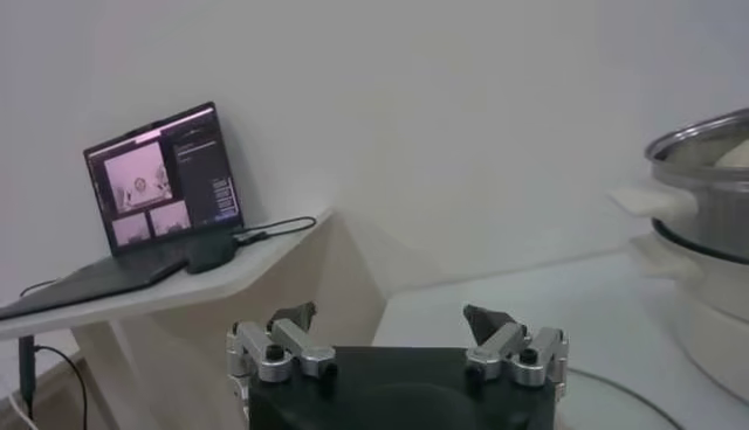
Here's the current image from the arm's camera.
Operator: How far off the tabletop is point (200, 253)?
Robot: ~22.8cm
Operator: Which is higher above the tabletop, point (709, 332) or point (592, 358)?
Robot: point (709, 332)
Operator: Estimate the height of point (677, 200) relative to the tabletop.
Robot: ~19.5cm
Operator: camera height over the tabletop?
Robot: ~33.0cm
